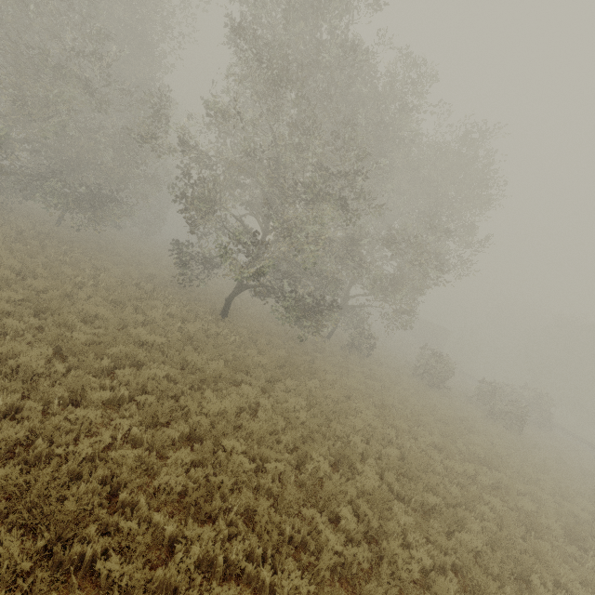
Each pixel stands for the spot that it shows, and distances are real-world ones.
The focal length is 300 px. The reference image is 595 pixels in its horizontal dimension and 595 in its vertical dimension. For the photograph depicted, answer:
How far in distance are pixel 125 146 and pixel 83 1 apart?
683 centimetres

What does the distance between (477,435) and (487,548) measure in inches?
430

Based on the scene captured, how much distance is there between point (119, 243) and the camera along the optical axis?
2661 cm

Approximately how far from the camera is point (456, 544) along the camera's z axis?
6883 mm

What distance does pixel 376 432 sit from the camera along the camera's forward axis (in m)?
10.4

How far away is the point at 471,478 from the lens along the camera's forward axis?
36.4 ft

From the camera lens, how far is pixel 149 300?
45.3ft

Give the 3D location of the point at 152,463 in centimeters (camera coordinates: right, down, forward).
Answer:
(-279, 318, 570)

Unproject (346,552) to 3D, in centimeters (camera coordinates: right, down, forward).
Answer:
(87, 457, 532)

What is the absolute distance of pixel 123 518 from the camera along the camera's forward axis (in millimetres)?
4527

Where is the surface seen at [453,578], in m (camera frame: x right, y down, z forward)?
(3.14, 5.68, 6.01)

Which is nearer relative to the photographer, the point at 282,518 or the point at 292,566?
the point at 292,566

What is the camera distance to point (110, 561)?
12.7 feet

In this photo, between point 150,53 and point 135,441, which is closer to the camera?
point 135,441

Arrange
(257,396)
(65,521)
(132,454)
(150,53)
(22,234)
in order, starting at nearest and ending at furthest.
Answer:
(65,521) → (132,454) → (257,396) → (22,234) → (150,53)

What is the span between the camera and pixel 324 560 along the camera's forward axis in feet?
15.5

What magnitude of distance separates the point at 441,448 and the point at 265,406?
854 cm

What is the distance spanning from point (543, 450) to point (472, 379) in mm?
20609

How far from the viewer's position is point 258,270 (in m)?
12.7

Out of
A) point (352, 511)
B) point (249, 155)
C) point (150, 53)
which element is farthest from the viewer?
point (150, 53)

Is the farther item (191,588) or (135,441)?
(135,441)
